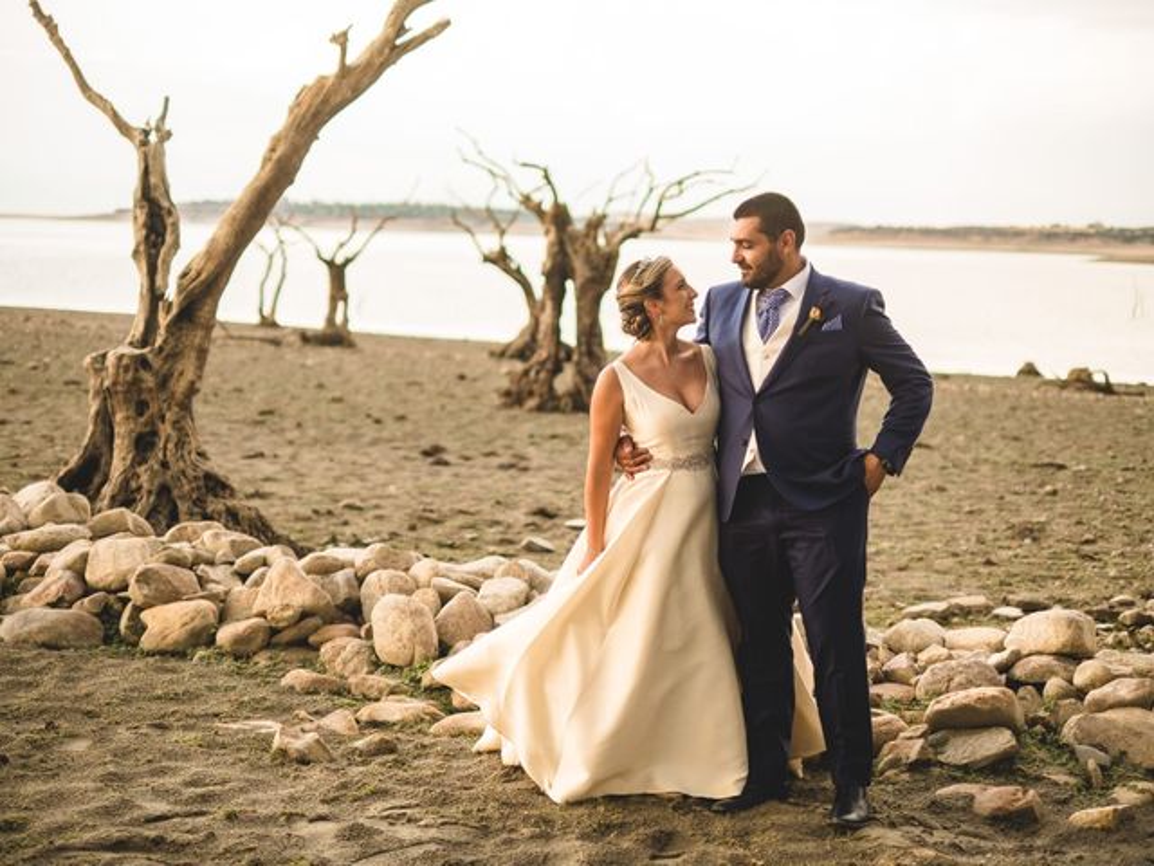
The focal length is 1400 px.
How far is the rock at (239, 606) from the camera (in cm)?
640.2
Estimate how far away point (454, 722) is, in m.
5.230
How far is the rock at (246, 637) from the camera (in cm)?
615.2
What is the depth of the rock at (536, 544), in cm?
903.9
